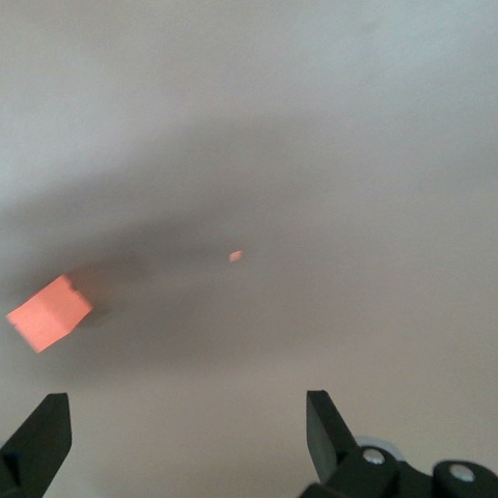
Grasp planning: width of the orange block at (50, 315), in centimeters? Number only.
6
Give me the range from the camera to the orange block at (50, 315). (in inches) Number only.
19
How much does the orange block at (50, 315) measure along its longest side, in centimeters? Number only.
9
